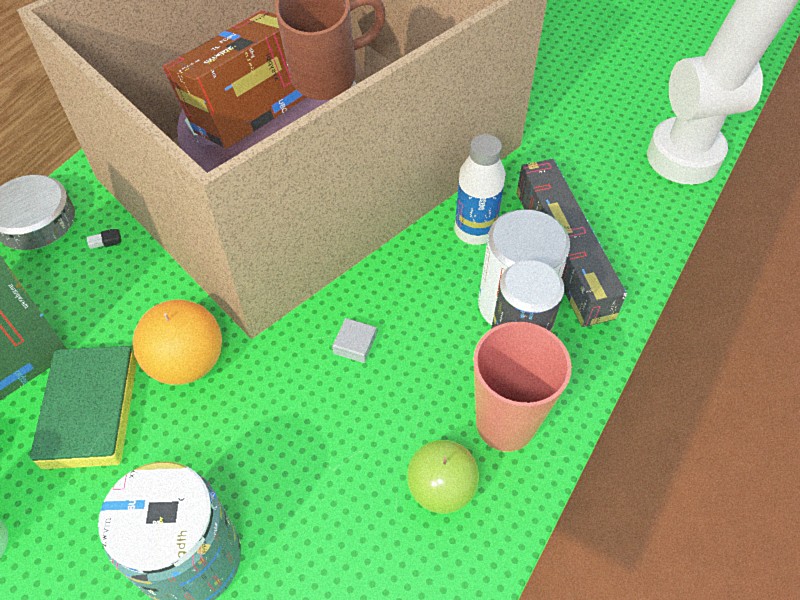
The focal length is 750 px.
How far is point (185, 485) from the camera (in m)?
0.54
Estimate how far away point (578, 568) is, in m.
1.36
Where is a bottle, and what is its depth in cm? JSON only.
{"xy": [479, 190], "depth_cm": 74.3}
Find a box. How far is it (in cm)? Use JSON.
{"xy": [586, 256], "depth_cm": 74.4}
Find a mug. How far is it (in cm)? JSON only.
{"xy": [325, 50], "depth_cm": 66.1}
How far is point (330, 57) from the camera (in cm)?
67.2
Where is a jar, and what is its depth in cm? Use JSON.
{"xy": [170, 533], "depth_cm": 51.6}
